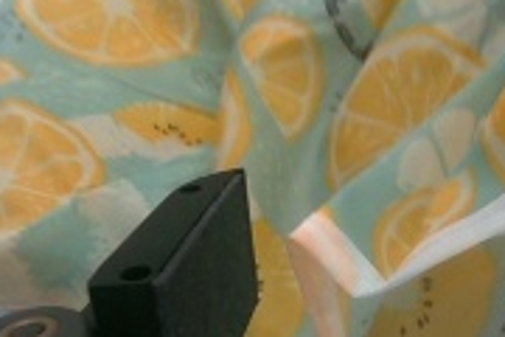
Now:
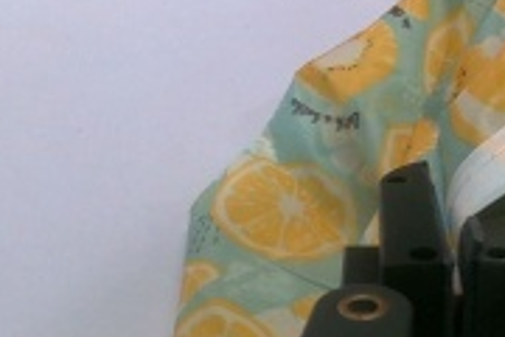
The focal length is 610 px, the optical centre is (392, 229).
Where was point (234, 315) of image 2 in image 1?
[37, 115]
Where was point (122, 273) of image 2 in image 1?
out of view
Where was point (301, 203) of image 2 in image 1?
[131, 4]
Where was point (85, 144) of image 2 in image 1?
out of view
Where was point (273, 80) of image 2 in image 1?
out of view
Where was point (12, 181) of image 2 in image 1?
out of view
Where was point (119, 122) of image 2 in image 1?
out of view
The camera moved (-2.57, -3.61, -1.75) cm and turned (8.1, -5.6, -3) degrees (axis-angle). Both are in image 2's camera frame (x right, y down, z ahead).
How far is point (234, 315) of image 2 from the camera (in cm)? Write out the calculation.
In image 1: (37, 115)
Lens distortion: small
Corrected for the turn = (37, 115) rotated by (-8.1, 5.6, 3) degrees = (122, 190)
Shift in y = 190 − 315 = -125 px
Pixels from centre = 190 − 229 = -39 px
Depth = (focal length × move down − pixels from centre × move ahead) ÷ shift = (610 × (-3.61) − (-39) × (-1.75)) ÷ (-125) = (-2202.1 − 68.25) ÷ (-125) = -2270.35 ÷ (-125) = 18.2 cm
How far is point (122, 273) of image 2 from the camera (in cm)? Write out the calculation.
In image 1: out of view, so can't triangulate
Depth by eye ≈ 21.2 cm
